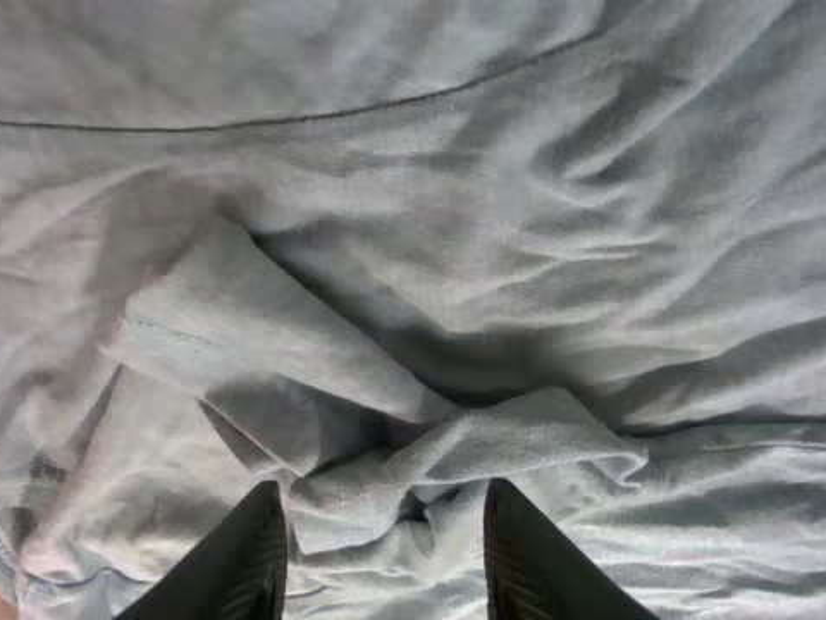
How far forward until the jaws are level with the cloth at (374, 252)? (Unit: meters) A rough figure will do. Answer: Measured along the approach axis, the fingertips are short of the cloth at (374, 252) by 0.05 meters.
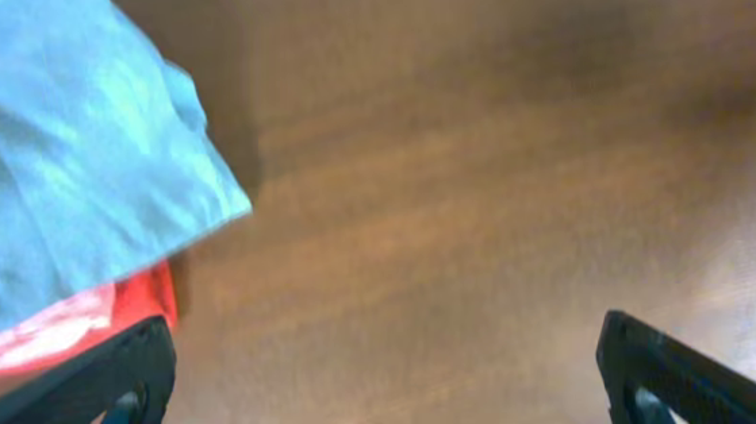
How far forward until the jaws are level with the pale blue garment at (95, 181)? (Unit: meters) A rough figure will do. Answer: Measured along the approach axis, the fingertips are short of the pale blue garment at (95, 181) by 0.13 meters.
